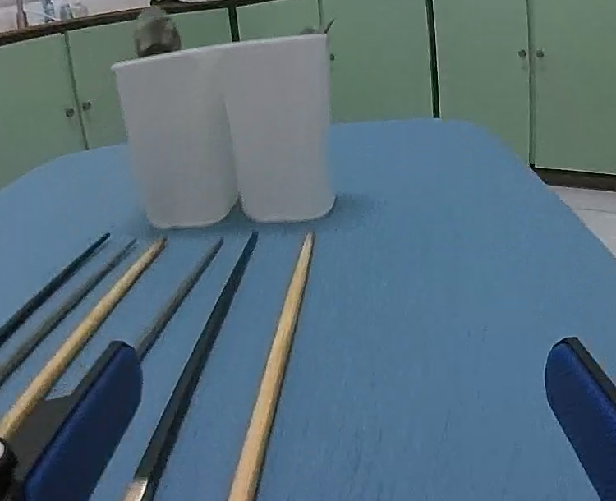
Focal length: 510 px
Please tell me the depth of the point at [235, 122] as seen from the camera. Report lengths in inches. 12.7 in.
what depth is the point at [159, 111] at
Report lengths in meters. 0.321 m.
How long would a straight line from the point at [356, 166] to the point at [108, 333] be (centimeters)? 27.5 cm.
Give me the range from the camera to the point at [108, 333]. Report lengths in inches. 9.6 in.
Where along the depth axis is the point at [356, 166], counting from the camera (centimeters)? 44.4 cm.
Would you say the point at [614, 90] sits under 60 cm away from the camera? No.
